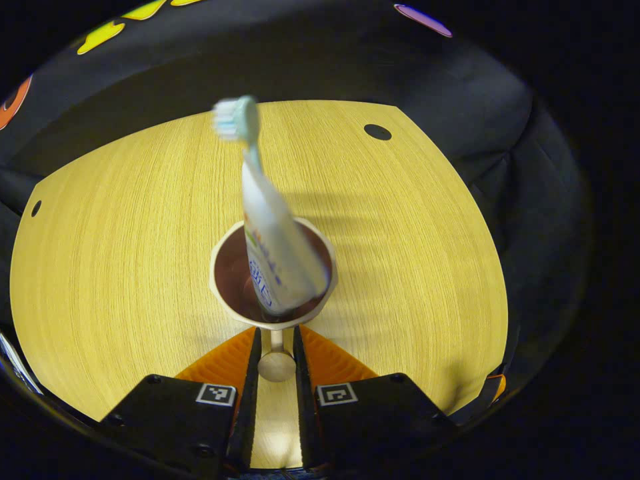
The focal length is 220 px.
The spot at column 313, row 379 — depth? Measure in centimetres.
8.2 centimetres or so.
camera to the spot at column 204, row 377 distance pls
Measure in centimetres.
Its depth is about 7.1 centimetres.
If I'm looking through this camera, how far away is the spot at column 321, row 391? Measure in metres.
Around 0.067 metres.
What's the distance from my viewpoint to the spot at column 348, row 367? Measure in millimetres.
The spot at column 348, row 367 sits about 93 millimetres away.
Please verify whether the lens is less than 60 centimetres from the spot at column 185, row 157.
yes
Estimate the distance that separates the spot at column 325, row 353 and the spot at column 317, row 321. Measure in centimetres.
Best guess: 9.0 centimetres.
